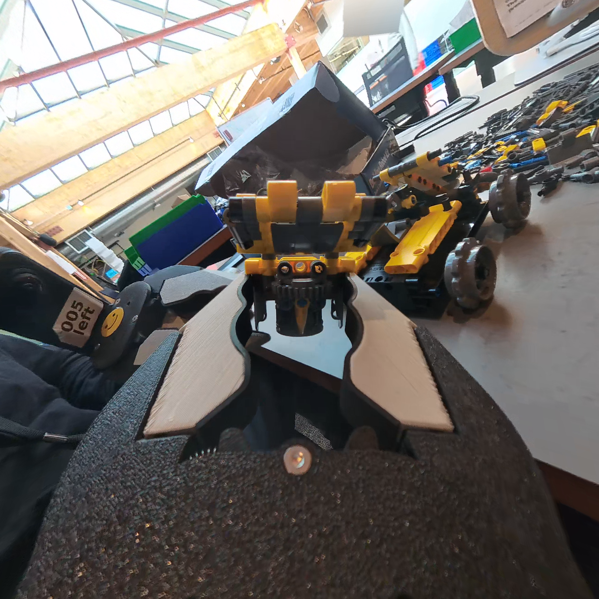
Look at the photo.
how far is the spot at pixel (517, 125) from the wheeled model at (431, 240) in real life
It's about 26.3 centimeters.

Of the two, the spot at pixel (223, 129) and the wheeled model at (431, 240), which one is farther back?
The spot at pixel (223, 129) is further.

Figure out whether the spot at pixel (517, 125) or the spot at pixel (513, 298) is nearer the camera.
It looks like the spot at pixel (513, 298) is nearer.

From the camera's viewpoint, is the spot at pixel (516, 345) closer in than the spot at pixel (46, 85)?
yes

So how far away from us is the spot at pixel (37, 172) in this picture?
Close to 384.3 centimeters.

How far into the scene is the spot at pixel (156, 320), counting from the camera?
20.2 centimeters, roughly.

